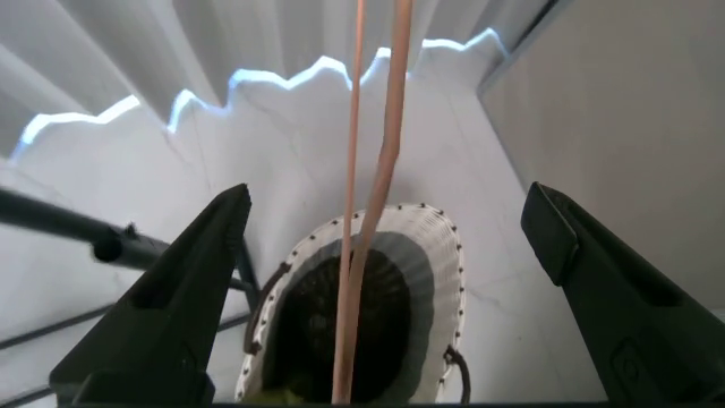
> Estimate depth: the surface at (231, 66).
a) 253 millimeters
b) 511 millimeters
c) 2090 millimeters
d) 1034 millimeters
d)
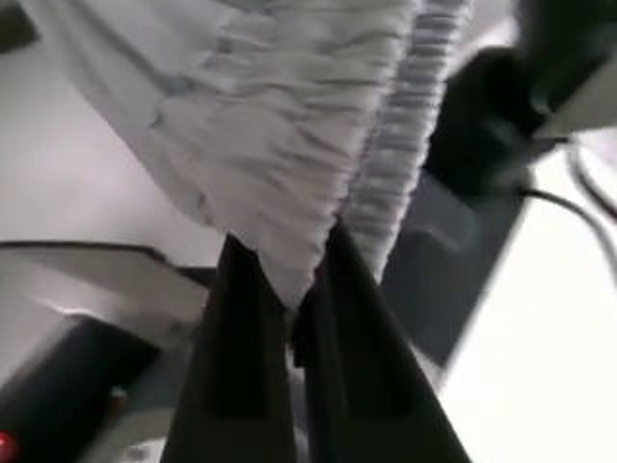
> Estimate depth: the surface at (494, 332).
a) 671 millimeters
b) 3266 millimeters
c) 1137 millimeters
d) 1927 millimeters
c)
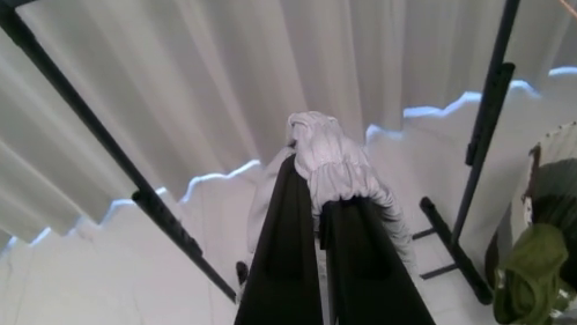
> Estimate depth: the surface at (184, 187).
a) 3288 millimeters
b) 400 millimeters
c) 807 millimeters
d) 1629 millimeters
d)
